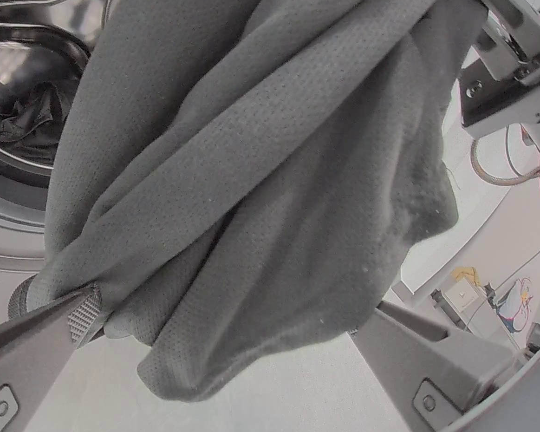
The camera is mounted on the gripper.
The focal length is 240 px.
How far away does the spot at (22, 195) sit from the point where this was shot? 139 millimetres
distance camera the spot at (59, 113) 211 millimetres
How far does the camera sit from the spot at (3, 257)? 146 millimetres
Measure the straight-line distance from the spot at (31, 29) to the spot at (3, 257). 332 millimetres
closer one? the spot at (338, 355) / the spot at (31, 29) the spot at (31, 29)
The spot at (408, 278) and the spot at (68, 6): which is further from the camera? the spot at (408, 278)
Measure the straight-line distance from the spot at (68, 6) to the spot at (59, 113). 177 millimetres
